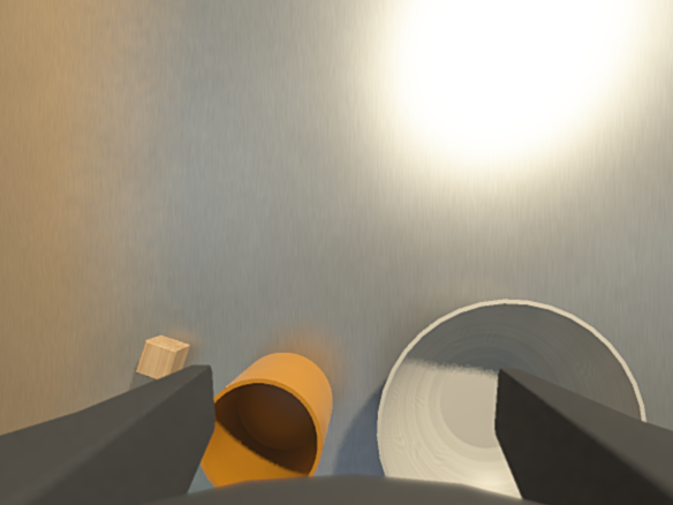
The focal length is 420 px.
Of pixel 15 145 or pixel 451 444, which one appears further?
pixel 15 145

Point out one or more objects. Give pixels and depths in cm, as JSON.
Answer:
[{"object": "bowl", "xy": [461, 382], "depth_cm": 36.7}, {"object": "mug", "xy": [270, 422], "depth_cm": 37.9}, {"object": "block", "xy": [161, 356], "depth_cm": 36.3}]

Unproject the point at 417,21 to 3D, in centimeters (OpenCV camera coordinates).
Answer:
(7.4, -20.9, 38.4)

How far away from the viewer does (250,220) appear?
0.390 metres

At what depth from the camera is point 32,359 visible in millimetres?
402

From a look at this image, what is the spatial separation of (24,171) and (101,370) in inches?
7.93

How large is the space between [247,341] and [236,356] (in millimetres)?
17

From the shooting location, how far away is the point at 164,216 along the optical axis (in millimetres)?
396

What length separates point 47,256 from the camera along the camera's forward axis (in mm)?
404

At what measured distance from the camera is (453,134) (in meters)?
0.378

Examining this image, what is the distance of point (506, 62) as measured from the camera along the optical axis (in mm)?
377

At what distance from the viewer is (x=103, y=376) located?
396 millimetres

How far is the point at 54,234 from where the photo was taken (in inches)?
15.90

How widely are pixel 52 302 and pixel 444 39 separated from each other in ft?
1.427

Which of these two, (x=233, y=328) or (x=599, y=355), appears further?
(x=233, y=328)

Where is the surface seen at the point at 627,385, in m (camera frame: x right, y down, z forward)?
(0.213, 0.097, 0.300)

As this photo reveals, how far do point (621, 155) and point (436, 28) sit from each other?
0.200 meters
